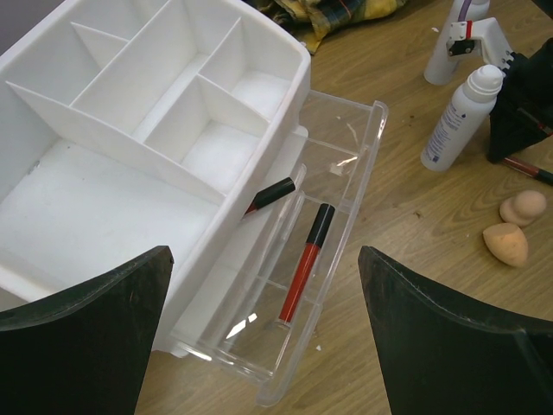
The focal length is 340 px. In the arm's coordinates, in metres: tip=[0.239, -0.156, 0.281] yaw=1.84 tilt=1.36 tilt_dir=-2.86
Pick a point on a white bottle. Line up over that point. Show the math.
White bottle: pixel (473, 101)
Where the gripper would land: (276, 310)
Gap right in the image ≈ 0.207 m
Gap up in the image ≈ 0.217 m
Image right, in the arm's axes = (cos(yaw), sin(yaw)) = (cos(1.84), sin(1.84)) = (-0.266, 0.964)
Image up, in the arm's axes = (-sin(yaw), cos(yaw)) = (-0.964, -0.266)
Move = gap right · image right + gap up · image up = 0.207 · (-0.266, 0.964) + 0.217 · (-0.964, -0.266) = (-0.264, 0.142) m
Goal = tip + move = (0.239, -0.156) + (-0.264, 0.142) = (-0.025, -0.014) m
Length of the move = √((-0.264)² + 0.142²) = 0.300 m
Lined up already (within 0.02 m)? 0.300 ≥ 0.02, so no
